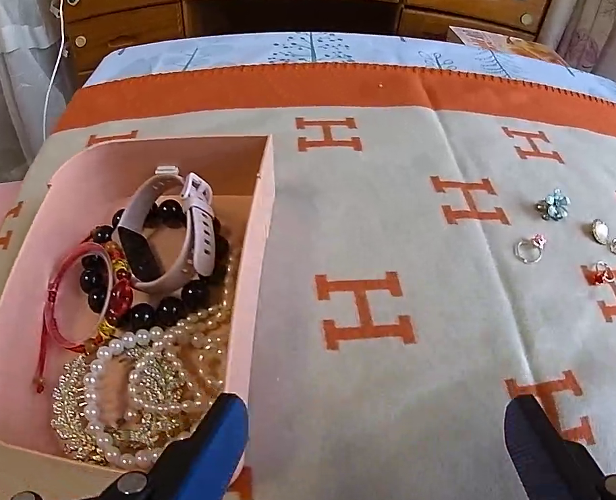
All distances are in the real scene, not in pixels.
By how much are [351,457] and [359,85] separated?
29.9 cm

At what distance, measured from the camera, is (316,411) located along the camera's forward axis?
7.13 inches

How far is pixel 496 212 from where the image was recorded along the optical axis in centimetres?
25.8

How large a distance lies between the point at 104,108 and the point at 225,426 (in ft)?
1.119

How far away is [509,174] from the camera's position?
0.927ft

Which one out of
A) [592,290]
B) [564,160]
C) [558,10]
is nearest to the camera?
[592,290]

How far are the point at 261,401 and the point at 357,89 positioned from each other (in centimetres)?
27.1

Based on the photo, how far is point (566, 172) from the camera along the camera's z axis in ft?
0.948

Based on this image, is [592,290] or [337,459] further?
[592,290]

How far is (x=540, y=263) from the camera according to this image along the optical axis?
0.232m

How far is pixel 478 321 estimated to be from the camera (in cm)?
20.8

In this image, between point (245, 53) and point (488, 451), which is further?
point (245, 53)

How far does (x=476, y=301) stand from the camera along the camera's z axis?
0.707 ft

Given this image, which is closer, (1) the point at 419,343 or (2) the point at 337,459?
(2) the point at 337,459

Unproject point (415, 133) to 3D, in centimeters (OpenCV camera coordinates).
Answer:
(8.0, -9.2, 30.6)

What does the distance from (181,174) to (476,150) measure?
0.705ft

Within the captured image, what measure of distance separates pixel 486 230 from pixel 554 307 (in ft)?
0.217

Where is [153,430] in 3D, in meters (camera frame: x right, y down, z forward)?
(-0.071, 0.077, 0.163)

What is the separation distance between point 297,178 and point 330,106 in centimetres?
9.2

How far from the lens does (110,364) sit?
0.182 m

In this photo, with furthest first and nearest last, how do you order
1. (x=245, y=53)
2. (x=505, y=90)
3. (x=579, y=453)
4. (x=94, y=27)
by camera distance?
(x=94, y=27) → (x=245, y=53) → (x=505, y=90) → (x=579, y=453)

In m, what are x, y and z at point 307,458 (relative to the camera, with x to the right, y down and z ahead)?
(-0.003, 0.092, 0.168)

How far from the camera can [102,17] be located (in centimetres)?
82.6
